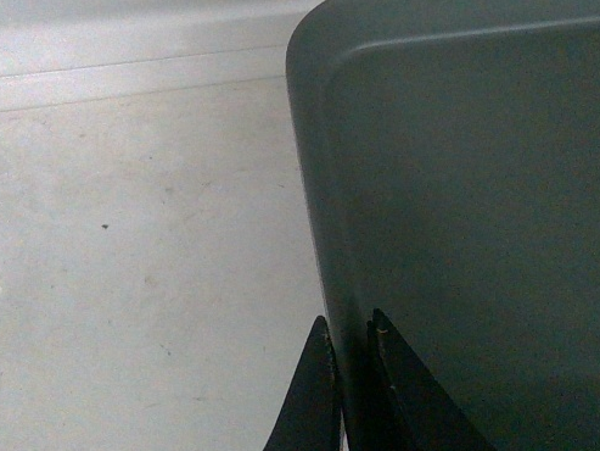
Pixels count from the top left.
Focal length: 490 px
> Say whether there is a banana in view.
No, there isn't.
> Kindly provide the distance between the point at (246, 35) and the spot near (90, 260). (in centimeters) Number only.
15
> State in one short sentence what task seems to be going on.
The gripper seems to be positioned at the edge of a dark tray-like object, perhaps to grasp it.
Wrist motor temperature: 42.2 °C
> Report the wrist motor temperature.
42.2 °C
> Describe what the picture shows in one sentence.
The dark tips of a gripper are at the rim of a dark grey-green, tray-like object with rounded corners, beside a pale, speckled surface.
